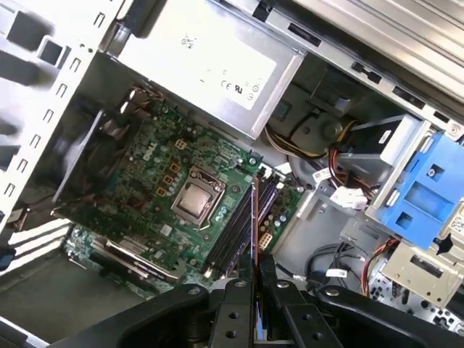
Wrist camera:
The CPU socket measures 1.9 inches across.
